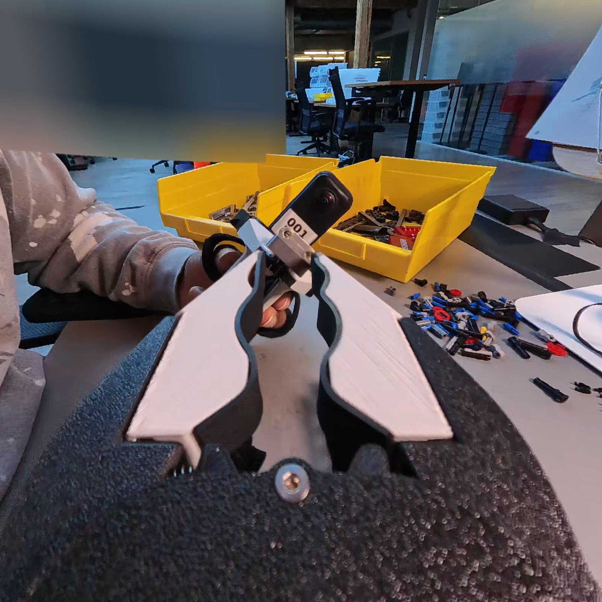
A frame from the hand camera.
Now determine: the spot at (x=366, y=74) or the yellow bins at (x=420, y=251), which is farther from the camera?
Answer: The spot at (x=366, y=74)
Seen from the camera, which is farther off, the spot at (x=279, y=303) or the spot at (x=468, y=129)?
Answer: The spot at (x=468, y=129)
Tell me how far into the scene the spot at (x=310, y=437) sits, measured from the camera. Roughly is fine.
Answer: 23 cm
So how far away from us is the spot at (x=477, y=334) in this picture? Roughly is fine.
Answer: 31 cm
Give me the depth of the spot at (x=344, y=326). Roughly is fine.
Answer: 9 cm
At what distance from the camera does the spot at (x=508, y=176) appear? Roughly is fine.
Answer: 355 cm
What's the as-the-crow-flies distance from the spot at (x=468, y=129) to the yellow bins at (x=420, y=251)? Roughly is fine.
Answer: 580 cm
